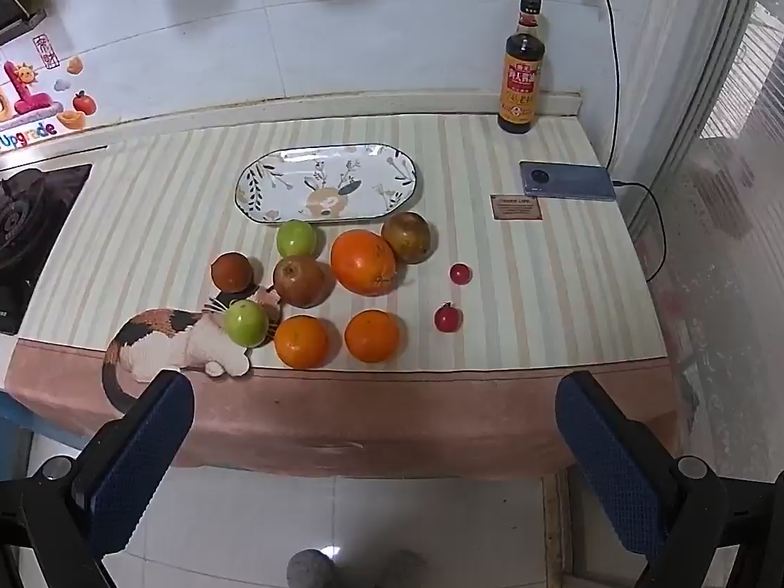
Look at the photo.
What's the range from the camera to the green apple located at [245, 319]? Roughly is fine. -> The depth is 50 centimetres.
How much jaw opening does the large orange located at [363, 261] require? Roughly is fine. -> 8 centimetres
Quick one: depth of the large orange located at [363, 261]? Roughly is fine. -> Roughly 52 centimetres from the viewpoint.
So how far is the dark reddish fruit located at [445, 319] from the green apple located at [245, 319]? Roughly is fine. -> 24 centimetres or so.
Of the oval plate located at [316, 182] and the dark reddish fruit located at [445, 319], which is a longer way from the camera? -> I'd go with the oval plate.
